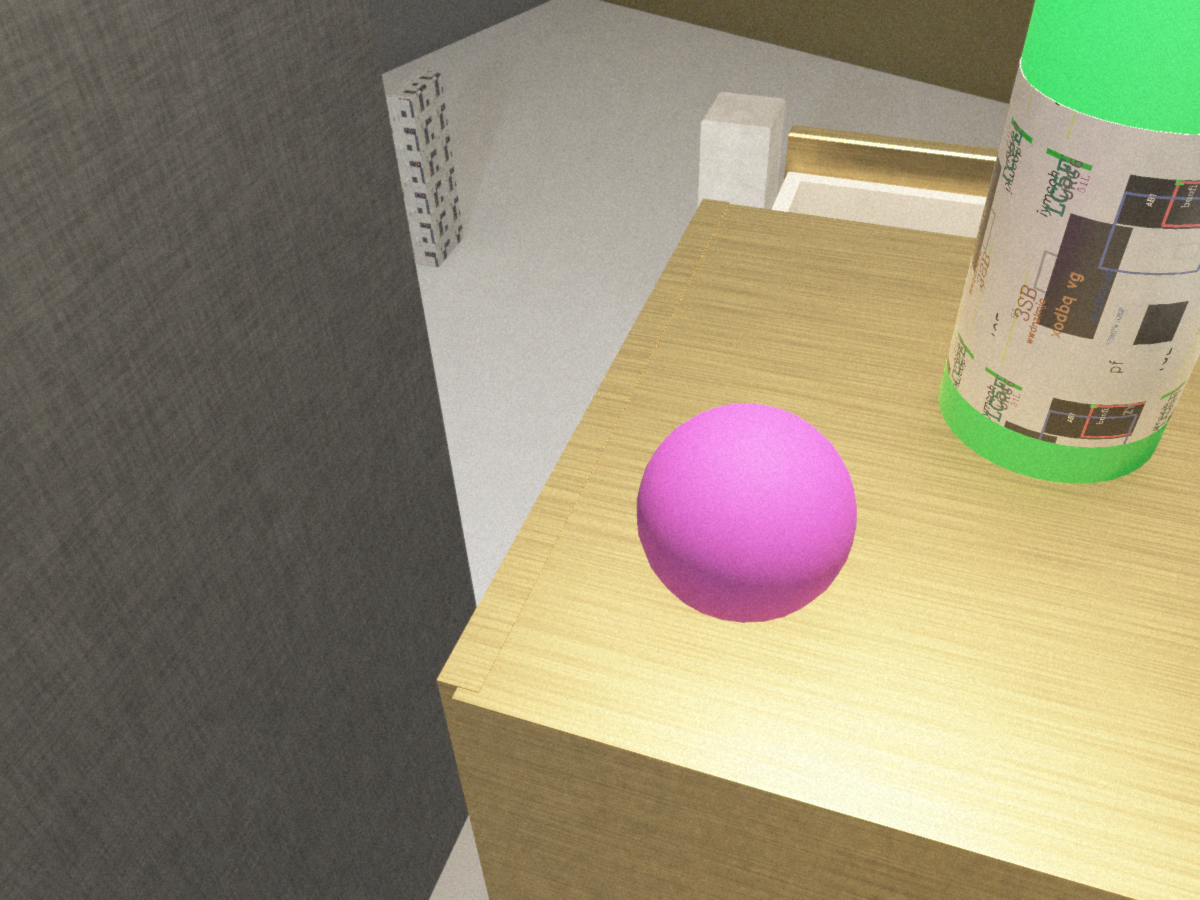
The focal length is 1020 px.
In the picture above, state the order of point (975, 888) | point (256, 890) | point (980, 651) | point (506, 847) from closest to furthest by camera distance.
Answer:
point (975, 888)
point (980, 651)
point (506, 847)
point (256, 890)

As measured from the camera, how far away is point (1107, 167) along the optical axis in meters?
0.25

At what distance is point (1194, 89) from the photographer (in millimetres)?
228

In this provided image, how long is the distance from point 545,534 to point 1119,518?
0.553ft

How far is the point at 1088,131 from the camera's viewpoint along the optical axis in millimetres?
245

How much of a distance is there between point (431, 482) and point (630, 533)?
91.7cm

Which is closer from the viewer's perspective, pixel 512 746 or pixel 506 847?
pixel 512 746

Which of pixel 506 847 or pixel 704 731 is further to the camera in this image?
pixel 506 847

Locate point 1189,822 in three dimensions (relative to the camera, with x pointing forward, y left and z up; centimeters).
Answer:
(22.9, -13.3, -8.4)

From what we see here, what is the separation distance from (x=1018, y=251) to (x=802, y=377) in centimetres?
9.2

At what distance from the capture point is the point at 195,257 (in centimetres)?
72.9

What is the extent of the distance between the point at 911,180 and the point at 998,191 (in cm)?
24.9

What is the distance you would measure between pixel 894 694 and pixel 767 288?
0.606 feet

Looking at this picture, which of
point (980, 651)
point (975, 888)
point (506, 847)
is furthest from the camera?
point (506, 847)

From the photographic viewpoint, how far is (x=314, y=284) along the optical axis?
0.88 meters

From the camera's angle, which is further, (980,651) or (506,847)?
(506,847)

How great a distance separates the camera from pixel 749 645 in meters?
0.27

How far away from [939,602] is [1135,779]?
0.06m

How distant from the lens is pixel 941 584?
11.11 inches

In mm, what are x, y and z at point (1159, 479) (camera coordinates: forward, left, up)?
(310, -170, -9)

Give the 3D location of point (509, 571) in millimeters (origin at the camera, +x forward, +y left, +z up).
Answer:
(290, 26, -35)

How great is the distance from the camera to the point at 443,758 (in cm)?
141.7

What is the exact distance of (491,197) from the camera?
118.99 inches
